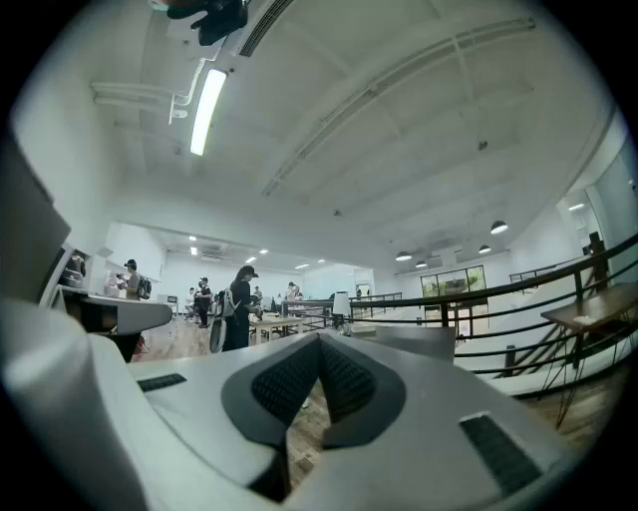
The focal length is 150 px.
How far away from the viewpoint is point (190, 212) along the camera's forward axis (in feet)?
6.93

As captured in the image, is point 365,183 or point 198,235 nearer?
point 198,235

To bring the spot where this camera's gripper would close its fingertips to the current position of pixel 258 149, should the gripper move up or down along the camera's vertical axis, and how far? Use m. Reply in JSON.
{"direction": "up", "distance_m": 1.775}

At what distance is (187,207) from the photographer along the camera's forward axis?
2.08m

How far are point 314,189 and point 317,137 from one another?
4.972ft

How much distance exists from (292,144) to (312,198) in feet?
5.69

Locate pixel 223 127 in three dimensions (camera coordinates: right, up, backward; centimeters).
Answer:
(-136.7, 181.8, -154.2)

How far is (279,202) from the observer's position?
134.33 inches

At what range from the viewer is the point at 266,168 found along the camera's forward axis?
248.1cm

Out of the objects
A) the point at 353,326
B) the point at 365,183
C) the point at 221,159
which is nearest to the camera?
the point at 353,326

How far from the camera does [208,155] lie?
6.295 feet

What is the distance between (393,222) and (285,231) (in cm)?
367.4

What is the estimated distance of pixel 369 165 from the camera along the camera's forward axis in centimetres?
269.1

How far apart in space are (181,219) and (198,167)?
40.04 inches

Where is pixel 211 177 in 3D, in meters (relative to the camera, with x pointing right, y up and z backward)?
(-2.146, 1.544, -2.425)

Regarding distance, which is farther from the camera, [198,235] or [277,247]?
[277,247]

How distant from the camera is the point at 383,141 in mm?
2141

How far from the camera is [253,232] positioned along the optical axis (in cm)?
289.4

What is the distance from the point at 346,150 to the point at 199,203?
9.261 feet

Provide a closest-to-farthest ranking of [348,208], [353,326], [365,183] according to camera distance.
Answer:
[353,326]
[365,183]
[348,208]

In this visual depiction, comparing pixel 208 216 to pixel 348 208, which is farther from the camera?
pixel 348 208

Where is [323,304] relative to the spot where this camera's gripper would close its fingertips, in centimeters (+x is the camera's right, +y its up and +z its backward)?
(6.6, -72.0, -213.7)

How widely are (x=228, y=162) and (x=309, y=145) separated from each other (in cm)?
147.2

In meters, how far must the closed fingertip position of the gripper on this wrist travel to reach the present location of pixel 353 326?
1.42

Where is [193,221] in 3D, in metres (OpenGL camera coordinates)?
(-2.178, 0.582, -2.131)

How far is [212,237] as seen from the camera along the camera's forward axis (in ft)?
7.70

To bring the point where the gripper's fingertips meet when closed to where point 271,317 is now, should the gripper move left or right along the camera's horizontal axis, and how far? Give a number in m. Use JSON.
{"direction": "left", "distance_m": 0.774}
